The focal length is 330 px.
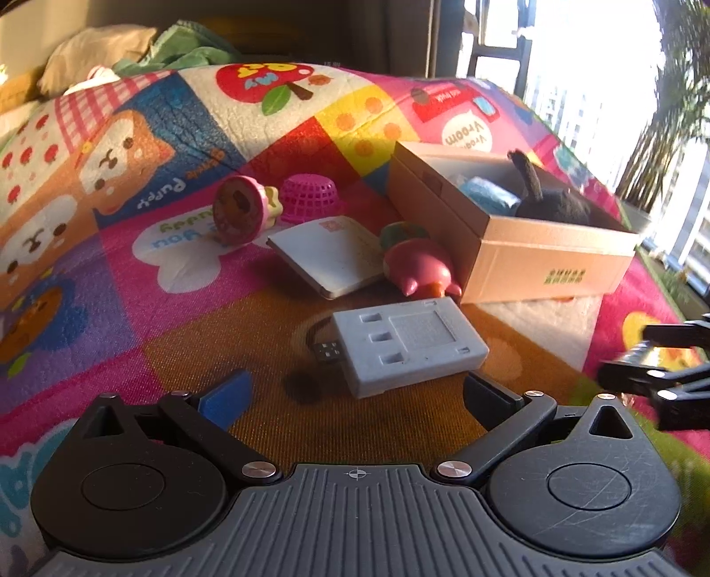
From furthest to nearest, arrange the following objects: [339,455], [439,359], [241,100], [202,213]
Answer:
[241,100]
[202,213]
[439,359]
[339,455]

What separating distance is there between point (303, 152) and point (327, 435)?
1.042 ft

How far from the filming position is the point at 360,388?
14.4 centimetres

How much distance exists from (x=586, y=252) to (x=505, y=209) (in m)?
0.087

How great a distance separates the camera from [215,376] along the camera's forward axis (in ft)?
0.505

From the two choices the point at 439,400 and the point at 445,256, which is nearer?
the point at 439,400

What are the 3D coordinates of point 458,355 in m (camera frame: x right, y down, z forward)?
(0.052, 0.031, 0.160)

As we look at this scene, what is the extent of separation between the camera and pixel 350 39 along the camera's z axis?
739mm

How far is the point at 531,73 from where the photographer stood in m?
1.928

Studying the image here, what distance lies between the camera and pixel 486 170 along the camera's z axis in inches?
13.89

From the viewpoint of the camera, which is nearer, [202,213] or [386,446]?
[386,446]

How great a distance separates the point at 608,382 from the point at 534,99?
276.7 cm

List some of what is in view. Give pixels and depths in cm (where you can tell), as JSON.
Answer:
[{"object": "white card", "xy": [331, 253], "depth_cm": 23.0}, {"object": "glossy pink pig toy", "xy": [420, 266], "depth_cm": 20.2}, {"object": "pink mesh basket", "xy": [311, 195]}, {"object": "short cable", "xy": [328, 351]}, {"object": "round stamp", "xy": [240, 209], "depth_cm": 24.1}]

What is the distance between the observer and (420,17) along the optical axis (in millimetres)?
524

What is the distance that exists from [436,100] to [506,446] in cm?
43.5

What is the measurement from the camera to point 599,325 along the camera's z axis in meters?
0.219

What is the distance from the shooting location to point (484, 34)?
219.3 cm

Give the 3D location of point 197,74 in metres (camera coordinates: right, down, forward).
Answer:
(-0.205, -0.285, 0.328)
